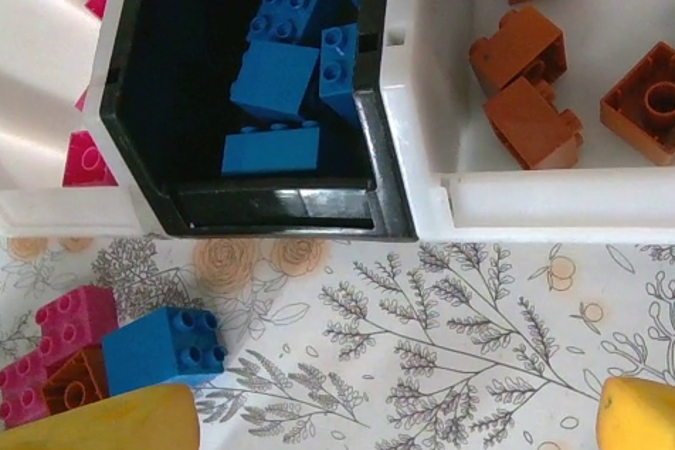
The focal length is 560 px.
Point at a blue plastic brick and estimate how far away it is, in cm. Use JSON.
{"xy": [170, 347], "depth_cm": 23.7}
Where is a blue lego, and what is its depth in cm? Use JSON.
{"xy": [338, 41], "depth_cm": 22.8}
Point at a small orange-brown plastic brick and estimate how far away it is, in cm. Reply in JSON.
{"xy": [665, 102], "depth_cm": 20.4}
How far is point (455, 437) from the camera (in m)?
0.217
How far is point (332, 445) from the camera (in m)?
0.234
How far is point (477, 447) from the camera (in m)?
0.213
